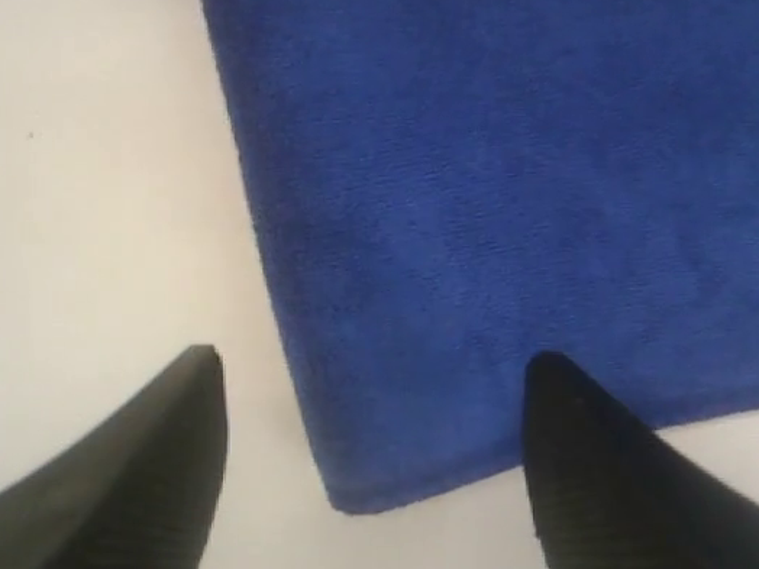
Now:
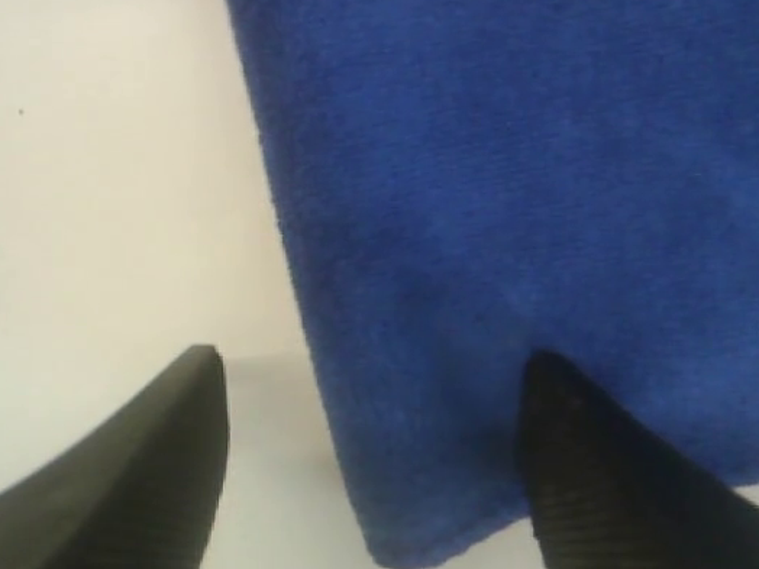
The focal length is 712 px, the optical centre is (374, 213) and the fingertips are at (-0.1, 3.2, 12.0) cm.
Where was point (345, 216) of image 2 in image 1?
[306, 219]
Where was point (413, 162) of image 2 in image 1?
[363, 180]
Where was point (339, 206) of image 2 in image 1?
[301, 211]
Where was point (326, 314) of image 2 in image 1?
[289, 299]
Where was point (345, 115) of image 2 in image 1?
[307, 140]
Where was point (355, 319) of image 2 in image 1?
[312, 302]
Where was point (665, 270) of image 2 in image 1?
[556, 264]
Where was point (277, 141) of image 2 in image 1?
[253, 159]
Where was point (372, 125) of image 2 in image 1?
[330, 149]
